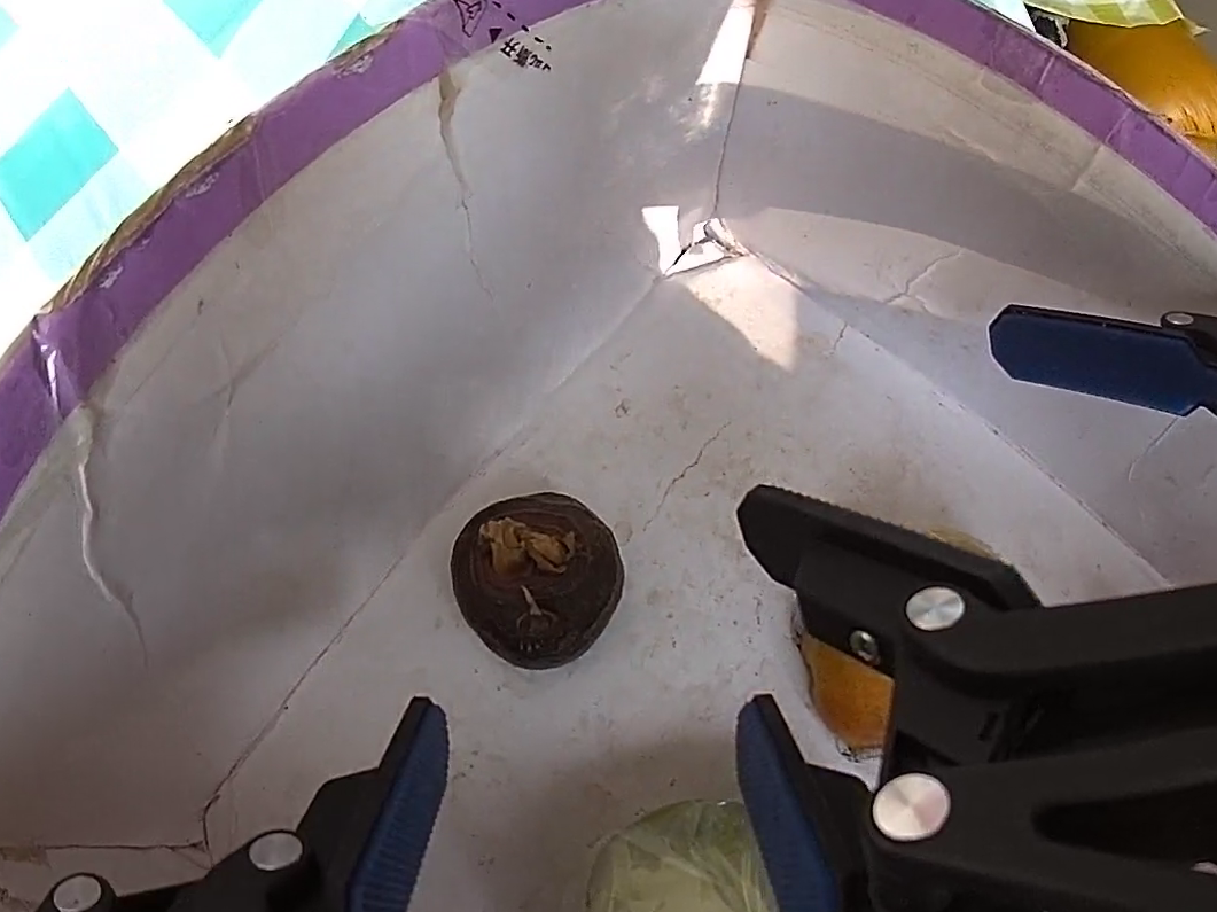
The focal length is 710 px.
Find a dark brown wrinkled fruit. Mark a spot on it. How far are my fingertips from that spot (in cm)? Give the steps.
Where the fingertips would meet: pixel (593, 725), depth ~ 13.1 cm
Dark brown wrinkled fruit: pixel (537, 570), depth ~ 15.2 cm
Forward = object depth - fingertip depth = 15.2 - 13.1 = 2.1 cm
Right of the fingertips ~ -1.2 cm
Down from the fingertips ~ -2.8 cm
Straight-line distance = sqrt(forward**2 + right**2 + down**2) = sqrt(2.1**2 + (-1.2)**2 + (-2.8)**2) = 3.7 cm
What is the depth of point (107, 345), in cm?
7.7
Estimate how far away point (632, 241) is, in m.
0.183
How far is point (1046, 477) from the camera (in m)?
0.193
